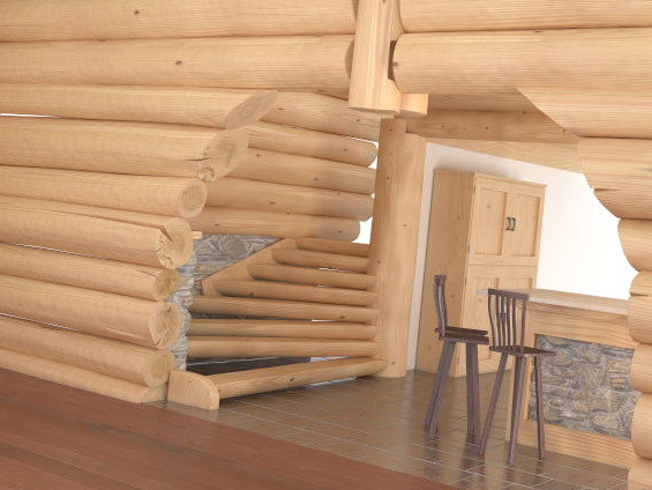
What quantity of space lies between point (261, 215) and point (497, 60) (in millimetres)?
5310

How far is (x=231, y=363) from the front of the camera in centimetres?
1164

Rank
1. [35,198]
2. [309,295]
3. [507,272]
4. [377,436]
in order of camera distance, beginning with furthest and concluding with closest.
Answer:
[507,272] > [309,295] > [35,198] > [377,436]

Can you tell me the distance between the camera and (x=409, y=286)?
38.2 ft

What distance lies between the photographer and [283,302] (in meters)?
11.3

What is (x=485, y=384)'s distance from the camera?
11.6 meters

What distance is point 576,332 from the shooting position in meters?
8.30

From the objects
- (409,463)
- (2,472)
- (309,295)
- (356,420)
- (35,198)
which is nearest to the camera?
(2,472)

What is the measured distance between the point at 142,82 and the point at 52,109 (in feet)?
4.17

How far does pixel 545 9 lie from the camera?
6.76 meters

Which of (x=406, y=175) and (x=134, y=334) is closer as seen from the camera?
(x=134, y=334)

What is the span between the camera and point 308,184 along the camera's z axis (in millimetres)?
12422

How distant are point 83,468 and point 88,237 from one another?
3.10 m

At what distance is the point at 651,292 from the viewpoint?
6.16 m

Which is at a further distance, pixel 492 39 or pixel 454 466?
pixel 454 466

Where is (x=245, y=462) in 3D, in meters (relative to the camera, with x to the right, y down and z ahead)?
(-0.56, 1.52, 7.32)

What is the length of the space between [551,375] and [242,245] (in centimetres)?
443

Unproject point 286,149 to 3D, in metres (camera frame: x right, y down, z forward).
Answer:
(-0.45, -1.11, 12.04)

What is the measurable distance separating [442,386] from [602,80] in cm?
315

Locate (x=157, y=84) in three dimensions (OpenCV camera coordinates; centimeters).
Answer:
(-149, -143, 927)

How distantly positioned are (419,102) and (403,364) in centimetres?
450

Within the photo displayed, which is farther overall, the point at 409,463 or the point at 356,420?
the point at 356,420

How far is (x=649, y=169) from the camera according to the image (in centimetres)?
615
